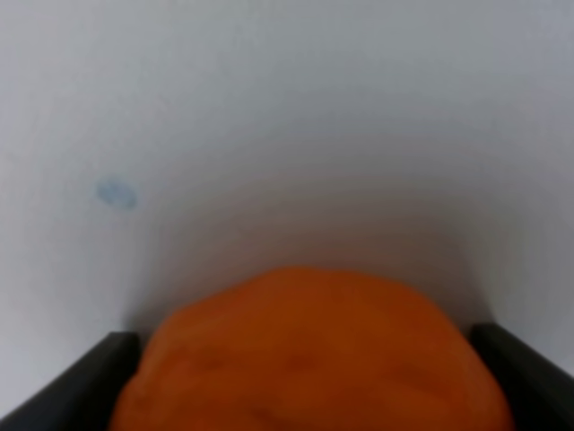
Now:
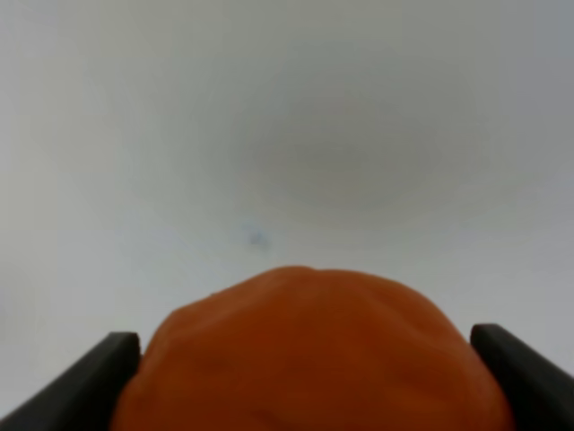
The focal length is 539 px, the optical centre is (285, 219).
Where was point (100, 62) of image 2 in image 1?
out of view
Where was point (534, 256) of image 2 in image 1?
out of view
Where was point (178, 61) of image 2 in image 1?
out of view
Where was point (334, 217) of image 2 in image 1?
[276, 152]
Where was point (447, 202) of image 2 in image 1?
[484, 105]
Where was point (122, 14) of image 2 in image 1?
out of view
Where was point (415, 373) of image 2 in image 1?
on the gripper
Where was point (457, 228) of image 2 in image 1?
[504, 154]
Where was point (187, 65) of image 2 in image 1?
out of view
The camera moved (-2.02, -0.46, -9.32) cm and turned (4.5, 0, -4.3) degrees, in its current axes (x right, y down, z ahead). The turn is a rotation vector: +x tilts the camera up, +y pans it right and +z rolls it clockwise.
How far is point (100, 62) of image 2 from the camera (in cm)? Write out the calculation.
Match in image 1: out of view, so can't triangulate
Estimated depth ~ 19.1 cm
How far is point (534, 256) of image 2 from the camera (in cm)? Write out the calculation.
Match in image 1: out of view, so can't triangulate
Estimated depth ~ 20.5 cm
